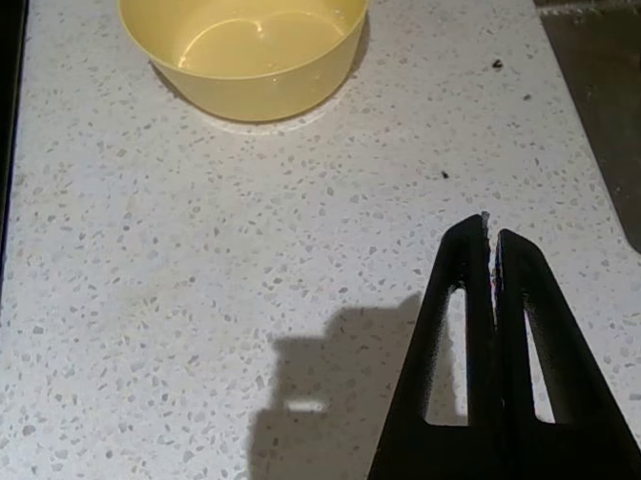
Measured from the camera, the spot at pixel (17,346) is 11 inches away.
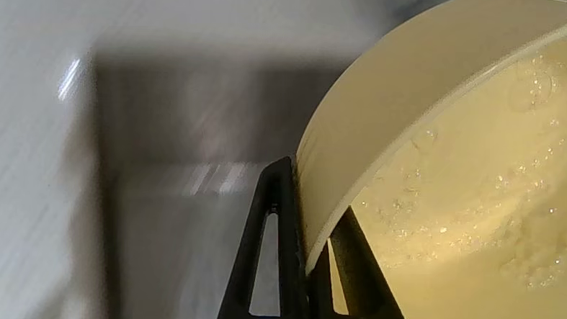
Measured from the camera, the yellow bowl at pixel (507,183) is 6 inches away.
